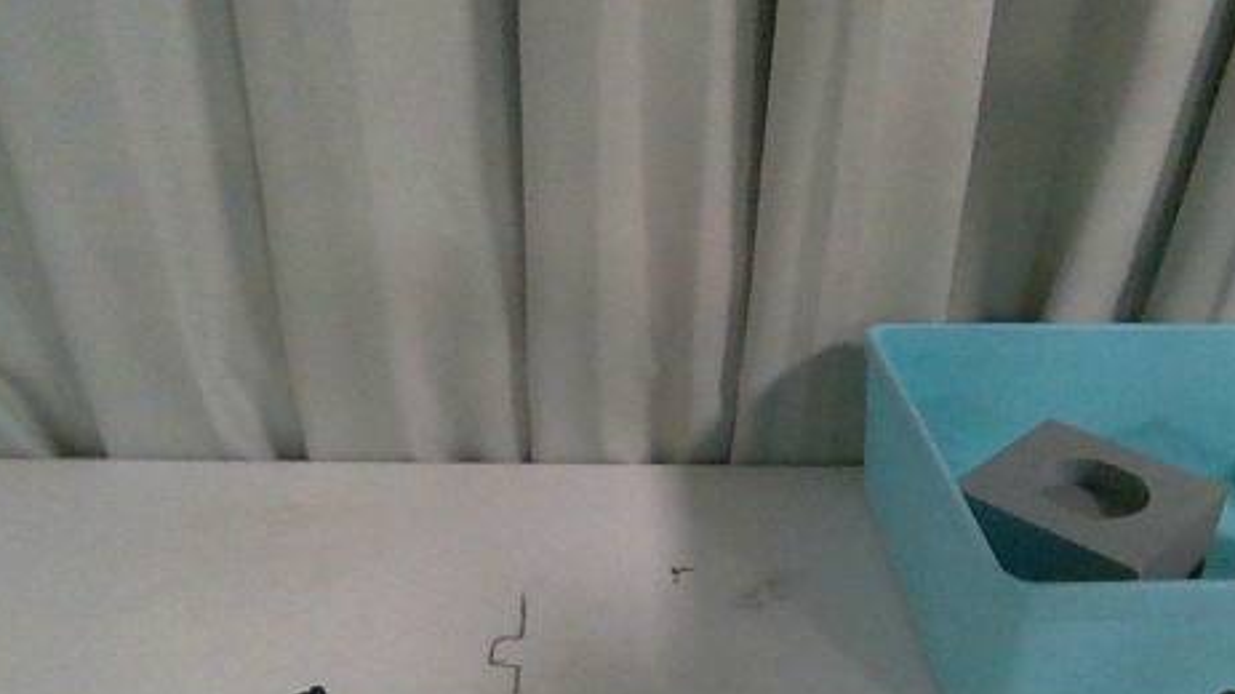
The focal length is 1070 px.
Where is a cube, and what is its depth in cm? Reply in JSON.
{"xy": [1073, 505], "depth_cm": 46.6}
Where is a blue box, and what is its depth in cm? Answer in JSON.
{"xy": [1057, 676], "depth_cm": 40.5}
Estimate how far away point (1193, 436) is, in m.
0.62
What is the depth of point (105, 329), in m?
0.58
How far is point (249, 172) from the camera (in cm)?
54.3
